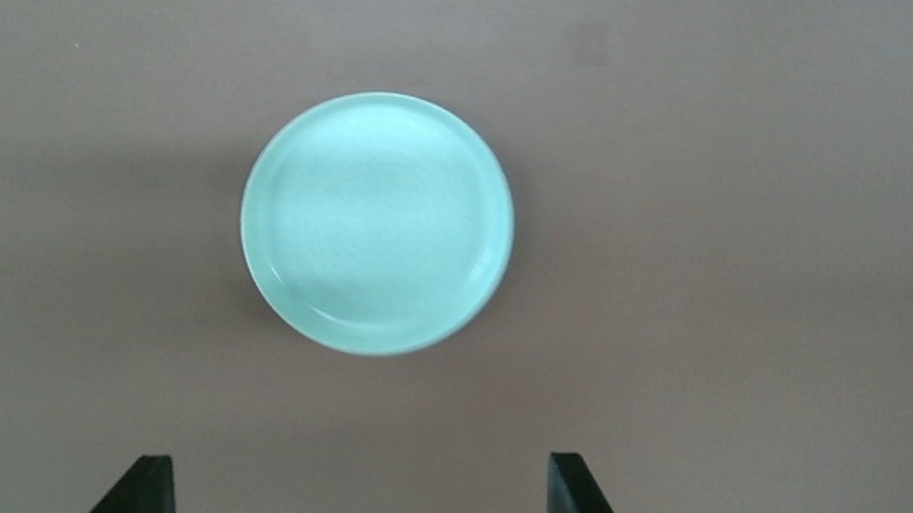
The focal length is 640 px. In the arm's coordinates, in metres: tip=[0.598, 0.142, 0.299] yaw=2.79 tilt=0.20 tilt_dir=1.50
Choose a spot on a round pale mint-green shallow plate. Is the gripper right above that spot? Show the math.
Round pale mint-green shallow plate: pixel (376, 212)
Where the gripper would land: (363, 203)
Error right in the picture ≈ 0.009 m
Error up in the picture ≈ -0.006 m
Picture right, in the arm's axes = (cos(yaw), sin(yaw)) = (cos(2.79), sin(2.79)) = (-0.939, 0.344)
Picture up, in the arm's axes = (-sin(yaw), cos(yaw)) = (-0.344, -0.939)
Move = error right * picture right + error up * picture up = 0.009 * (-0.939, 0.344) + (-0.006) * (-0.344, -0.939) = (-0.006, 0.009) m
New position = tip + move = (0.598, 0.142) + (-0.006, 0.009) = (0.592, 0.151) m
Distance to move = sqrt((-0.006)^2 + 0.009^2) = 0.011 m
Lined up (within 0.02 m)? 0.011 < 0.02, so yes
